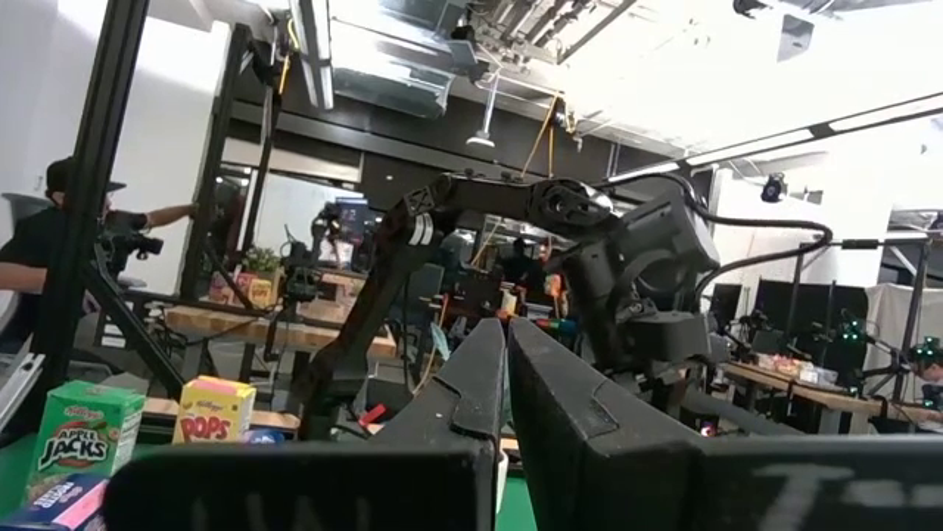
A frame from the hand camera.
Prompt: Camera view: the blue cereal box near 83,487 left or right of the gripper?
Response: It's left for the blue cereal box near 83,487.

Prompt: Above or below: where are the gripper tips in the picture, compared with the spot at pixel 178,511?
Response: The gripper tips appear above the spot at pixel 178,511 in the picture.

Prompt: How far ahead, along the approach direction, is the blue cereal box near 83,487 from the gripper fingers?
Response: Approximately 0.155 metres.

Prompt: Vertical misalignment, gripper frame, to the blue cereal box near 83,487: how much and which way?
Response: Estimate: 0.201 metres down.

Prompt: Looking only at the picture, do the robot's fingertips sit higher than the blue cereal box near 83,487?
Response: Yes.

